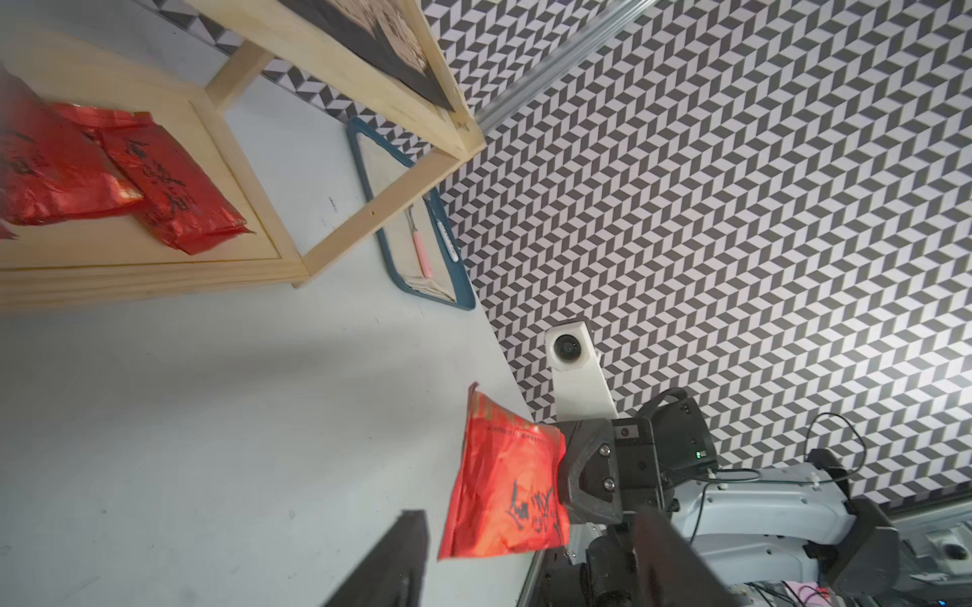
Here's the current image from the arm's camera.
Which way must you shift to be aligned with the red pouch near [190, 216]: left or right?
left
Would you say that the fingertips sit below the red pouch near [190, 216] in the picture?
yes
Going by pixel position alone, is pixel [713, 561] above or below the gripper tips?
below
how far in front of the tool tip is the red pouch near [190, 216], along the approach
roughly 7.3 in
